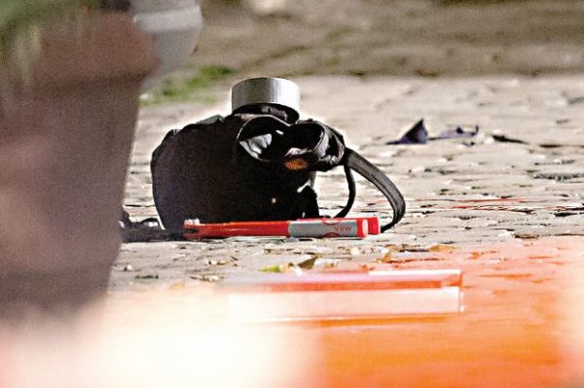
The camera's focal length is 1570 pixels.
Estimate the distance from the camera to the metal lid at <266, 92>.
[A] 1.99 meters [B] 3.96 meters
A
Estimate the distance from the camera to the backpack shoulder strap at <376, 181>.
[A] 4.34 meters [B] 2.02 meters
B
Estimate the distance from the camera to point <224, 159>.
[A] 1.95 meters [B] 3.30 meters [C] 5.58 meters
A
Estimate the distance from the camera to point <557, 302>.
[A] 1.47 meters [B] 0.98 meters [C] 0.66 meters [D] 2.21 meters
A
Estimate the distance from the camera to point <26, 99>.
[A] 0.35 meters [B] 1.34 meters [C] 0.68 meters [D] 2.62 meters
B
